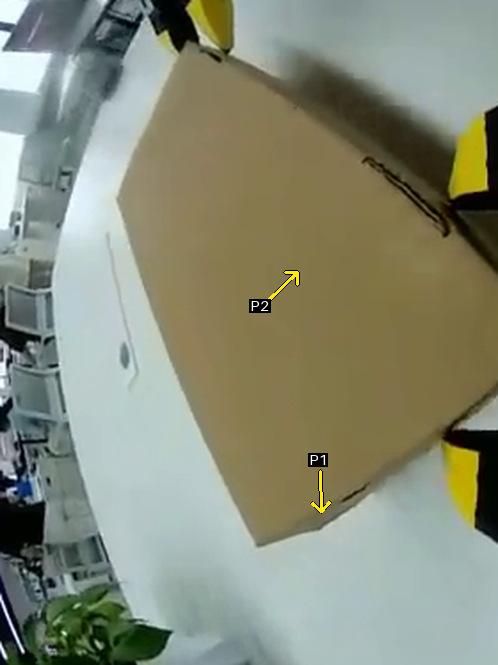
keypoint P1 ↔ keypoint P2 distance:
8.7 cm.
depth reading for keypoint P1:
12.6 cm.
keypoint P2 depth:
12.4 cm.
